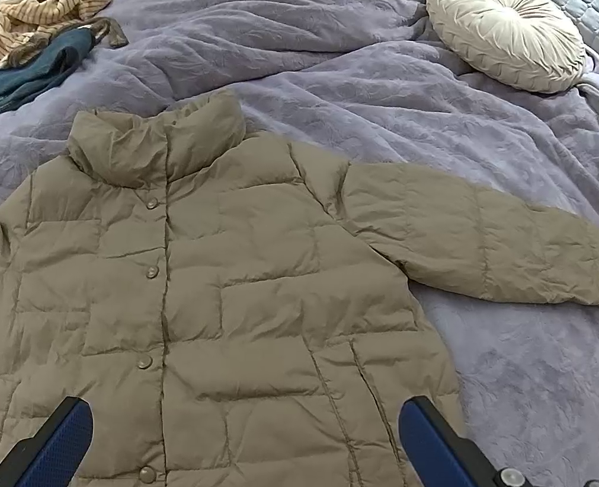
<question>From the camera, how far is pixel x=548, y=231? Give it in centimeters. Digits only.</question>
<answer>41.4</answer>
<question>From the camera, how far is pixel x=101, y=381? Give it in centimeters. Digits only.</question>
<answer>27.9</answer>
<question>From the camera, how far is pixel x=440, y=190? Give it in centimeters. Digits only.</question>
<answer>42.7</answer>
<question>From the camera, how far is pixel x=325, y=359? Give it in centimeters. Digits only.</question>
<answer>30.9</answer>
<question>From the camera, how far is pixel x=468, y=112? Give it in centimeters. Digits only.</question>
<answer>55.3</answer>
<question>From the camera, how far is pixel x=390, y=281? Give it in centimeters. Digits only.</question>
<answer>35.2</answer>
